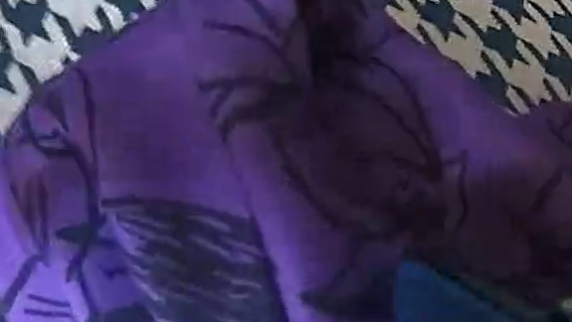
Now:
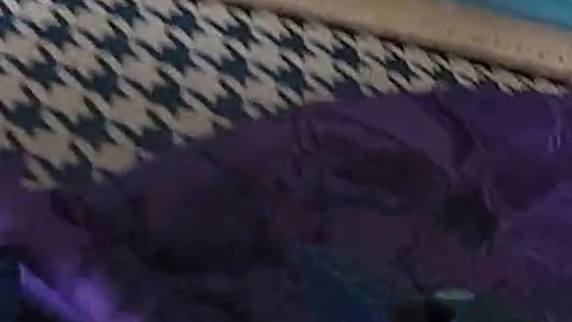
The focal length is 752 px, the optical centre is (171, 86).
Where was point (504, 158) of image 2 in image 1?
out of view
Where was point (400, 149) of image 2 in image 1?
out of view
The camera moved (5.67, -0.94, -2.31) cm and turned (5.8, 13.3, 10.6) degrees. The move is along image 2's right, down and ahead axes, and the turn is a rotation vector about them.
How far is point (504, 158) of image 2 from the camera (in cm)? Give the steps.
In image 1: out of view, so can't triangulate
Depth ≈ 26.8 cm
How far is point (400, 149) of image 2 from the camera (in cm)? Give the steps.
In image 1: out of view, so can't triangulate
Depth ≈ 26.5 cm
